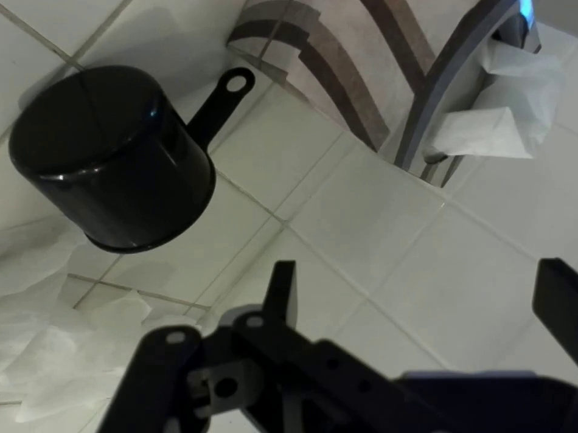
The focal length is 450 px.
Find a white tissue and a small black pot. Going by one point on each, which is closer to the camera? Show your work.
White tissue: at (488, 132), depth ≈ 24.1 cm
Small black pot: at (117, 160), depth ≈ 19.4 cm
Depths: 19.4 < 24.1
Answer: small black pot
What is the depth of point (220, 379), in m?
0.112
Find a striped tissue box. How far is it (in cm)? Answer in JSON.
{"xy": [361, 69], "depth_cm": 22.4}
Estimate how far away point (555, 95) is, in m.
0.231
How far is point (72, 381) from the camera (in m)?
0.324
